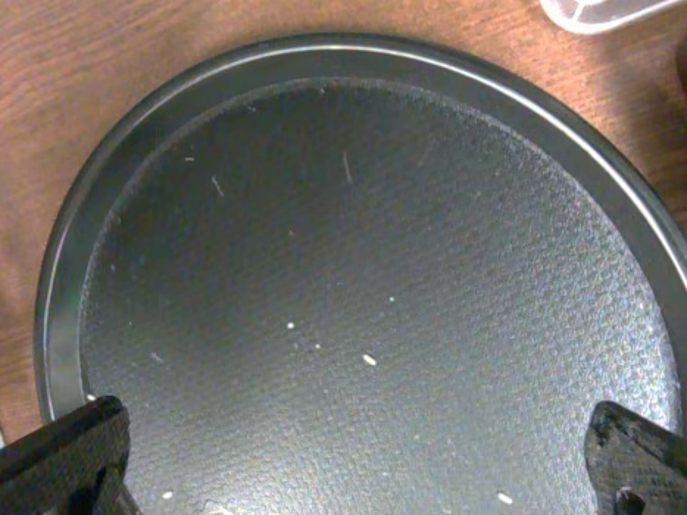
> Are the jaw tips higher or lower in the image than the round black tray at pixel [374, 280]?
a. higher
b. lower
b.
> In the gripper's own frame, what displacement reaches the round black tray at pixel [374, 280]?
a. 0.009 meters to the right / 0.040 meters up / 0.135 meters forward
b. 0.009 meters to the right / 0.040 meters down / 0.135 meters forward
b.
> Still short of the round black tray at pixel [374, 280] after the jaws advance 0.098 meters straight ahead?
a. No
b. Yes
b.
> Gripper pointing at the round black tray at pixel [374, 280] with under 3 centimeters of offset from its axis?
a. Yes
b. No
b.
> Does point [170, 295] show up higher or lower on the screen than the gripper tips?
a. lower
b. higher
b.
